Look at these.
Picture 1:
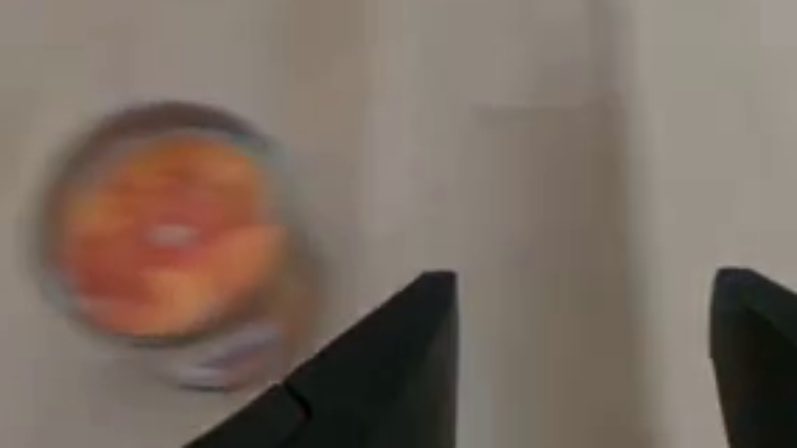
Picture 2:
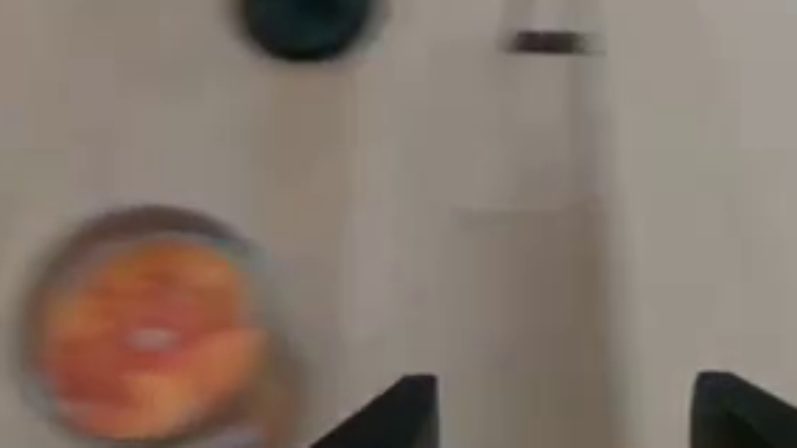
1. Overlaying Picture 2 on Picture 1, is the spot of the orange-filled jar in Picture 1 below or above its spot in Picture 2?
Above
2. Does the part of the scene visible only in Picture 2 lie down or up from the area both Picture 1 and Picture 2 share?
Up
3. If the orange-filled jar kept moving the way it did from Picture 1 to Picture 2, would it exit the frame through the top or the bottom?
The bottom
